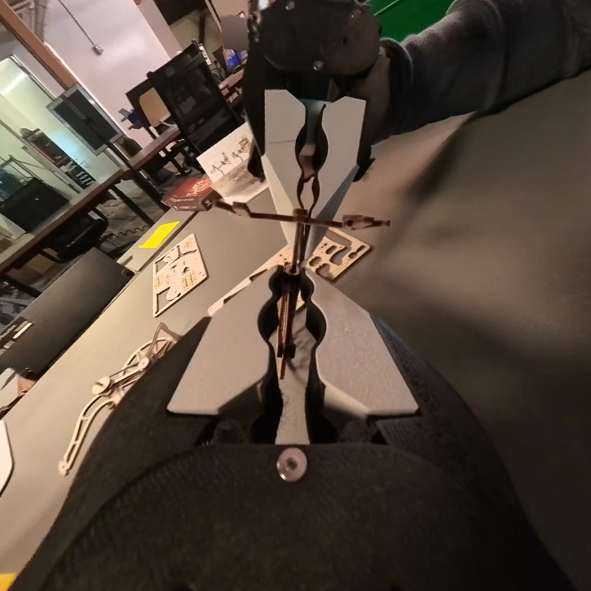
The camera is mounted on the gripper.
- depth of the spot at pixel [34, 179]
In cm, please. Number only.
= 231.2
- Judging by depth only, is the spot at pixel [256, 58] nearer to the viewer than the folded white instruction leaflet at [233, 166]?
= yes
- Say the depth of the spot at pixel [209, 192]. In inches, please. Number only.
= 19.3
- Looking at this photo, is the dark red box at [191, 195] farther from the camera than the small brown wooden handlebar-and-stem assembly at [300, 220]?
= yes
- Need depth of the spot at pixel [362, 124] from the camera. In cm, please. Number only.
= 15.1
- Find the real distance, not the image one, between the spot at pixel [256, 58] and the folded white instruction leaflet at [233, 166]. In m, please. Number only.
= 0.361
